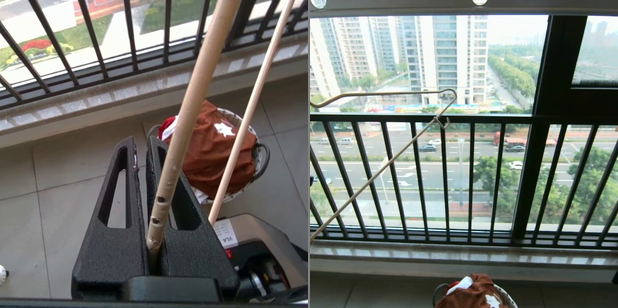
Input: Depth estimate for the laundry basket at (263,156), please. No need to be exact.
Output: approximately 103 cm
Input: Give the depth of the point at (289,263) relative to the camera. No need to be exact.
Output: approximately 102 cm
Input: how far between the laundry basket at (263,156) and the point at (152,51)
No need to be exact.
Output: approximately 59 cm
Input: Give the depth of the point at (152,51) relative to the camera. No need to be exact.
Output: approximately 116 cm
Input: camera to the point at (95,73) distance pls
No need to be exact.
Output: approximately 114 cm
